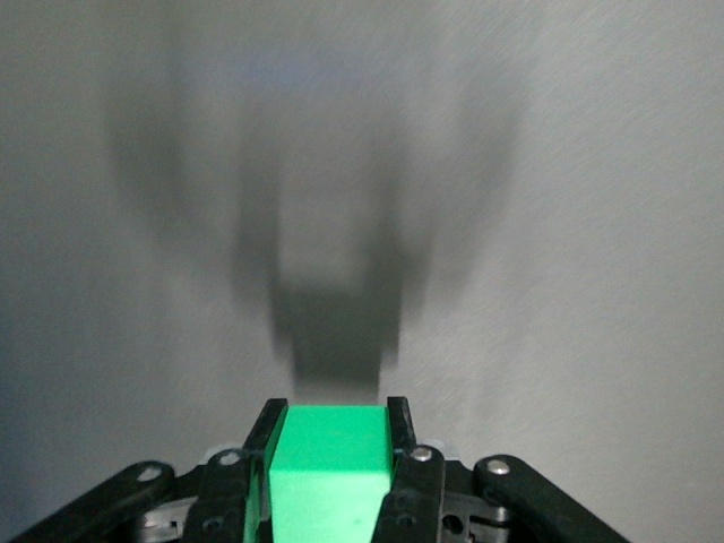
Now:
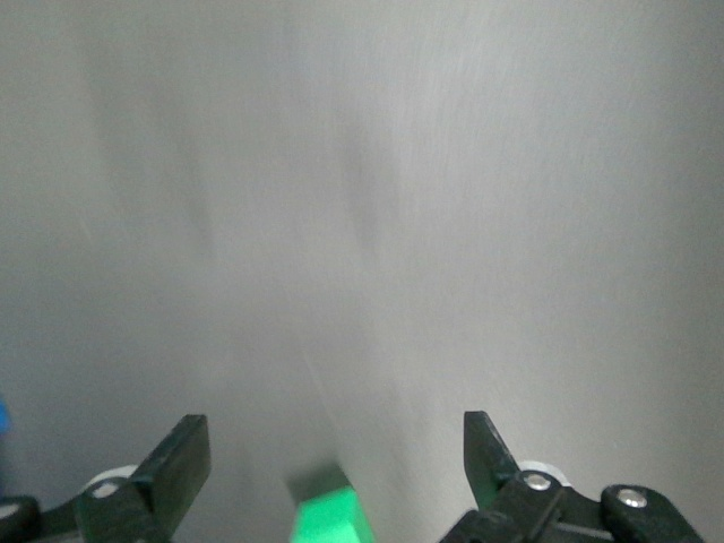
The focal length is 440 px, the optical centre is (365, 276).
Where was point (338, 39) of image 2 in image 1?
out of view
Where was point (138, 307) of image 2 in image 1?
[26, 108]
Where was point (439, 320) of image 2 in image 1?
[507, 253]
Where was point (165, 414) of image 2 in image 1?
[63, 286]
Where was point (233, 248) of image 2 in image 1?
[196, 42]
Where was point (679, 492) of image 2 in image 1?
out of view
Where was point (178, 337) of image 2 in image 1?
[89, 176]
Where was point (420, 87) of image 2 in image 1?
out of view
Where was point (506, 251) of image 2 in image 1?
[659, 169]
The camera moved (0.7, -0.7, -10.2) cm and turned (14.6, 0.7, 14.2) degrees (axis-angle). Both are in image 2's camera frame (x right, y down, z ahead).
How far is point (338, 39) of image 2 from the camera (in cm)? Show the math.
Match in image 1: out of view, so can't triangulate
Depth ≈ 24.6 cm
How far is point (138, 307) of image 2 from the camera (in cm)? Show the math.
Match in image 1: (26, 108)
Lens distortion: small
With the camera's turn undone = (26, 108) rotated by (-14.6, -0.7, -14.2) degrees = (14, 310)
Parallax in x = 14 - 138 = -124 px
Pixels from centre = 14 - 365 = -351 px
Depth = (focal length * move right - pixels from centre * move ahead) / parallax = (440 * 0.7 - (-351) * (-10.2)) / (-124) = (308 - 3580.2) / (-124) = -3272.2 / (-124) = 26.4 cm
